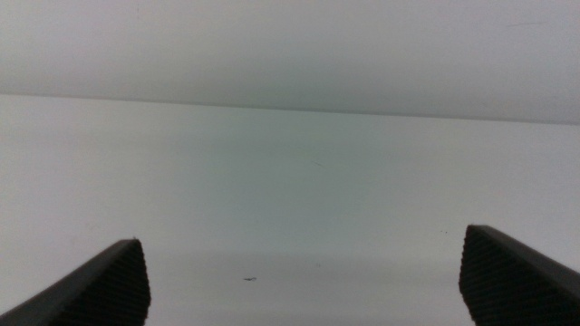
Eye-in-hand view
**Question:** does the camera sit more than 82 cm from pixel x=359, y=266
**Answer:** No.

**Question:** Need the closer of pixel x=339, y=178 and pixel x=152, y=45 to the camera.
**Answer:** Pixel x=339, y=178.

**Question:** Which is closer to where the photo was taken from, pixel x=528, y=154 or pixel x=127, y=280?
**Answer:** Pixel x=127, y=280.

